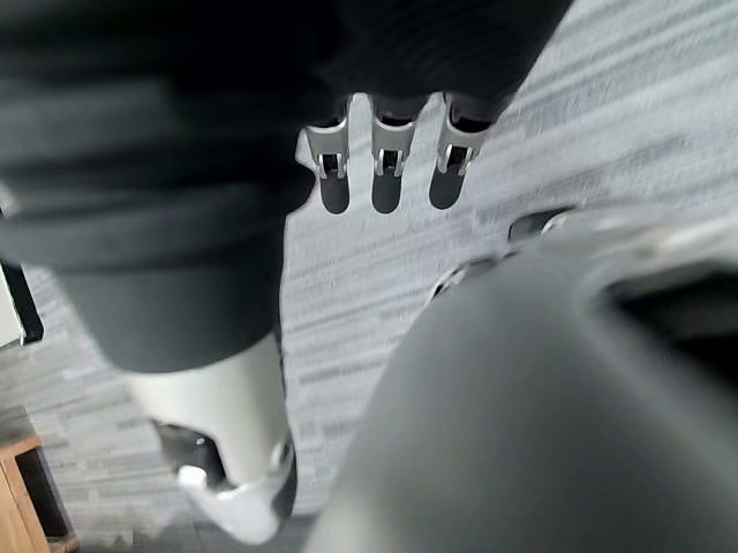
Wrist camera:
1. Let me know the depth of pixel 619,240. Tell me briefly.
Roughly 15.5 cm.
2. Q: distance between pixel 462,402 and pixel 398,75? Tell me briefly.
Around 9.8 cm.
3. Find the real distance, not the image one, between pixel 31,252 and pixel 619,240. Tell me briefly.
About 19.6 cm.
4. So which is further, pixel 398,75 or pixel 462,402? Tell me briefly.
Farther: pixel 462,402
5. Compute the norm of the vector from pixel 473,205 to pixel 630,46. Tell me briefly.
Approximately 31.8 cm.
